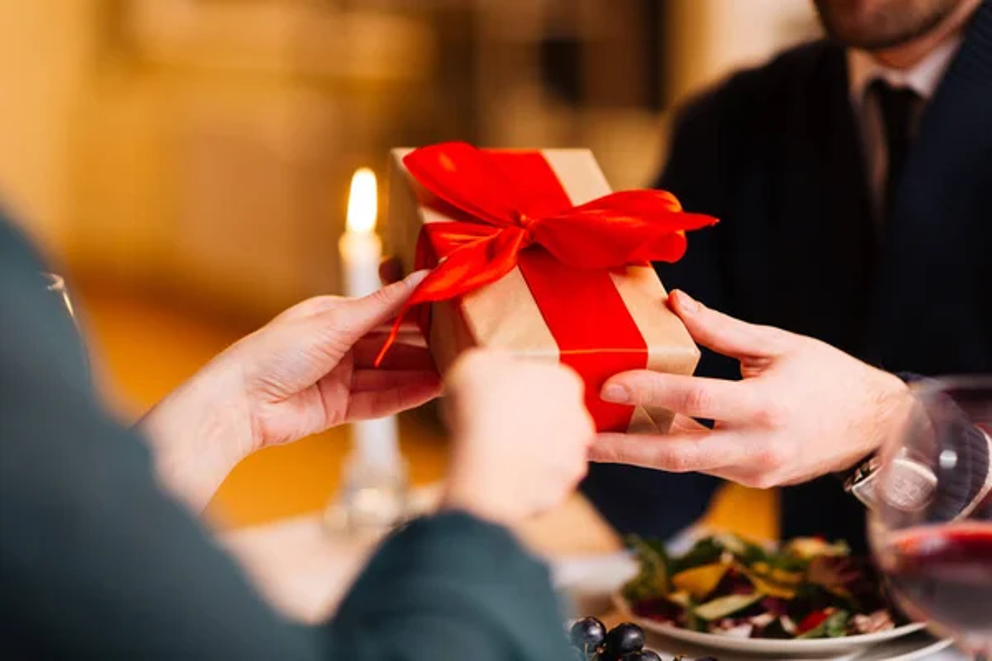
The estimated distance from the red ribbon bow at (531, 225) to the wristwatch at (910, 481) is 26 cm.
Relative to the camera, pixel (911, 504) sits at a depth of 96 cm.
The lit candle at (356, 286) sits 151 cm from the camera.
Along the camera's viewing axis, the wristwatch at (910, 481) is 96 cm out.
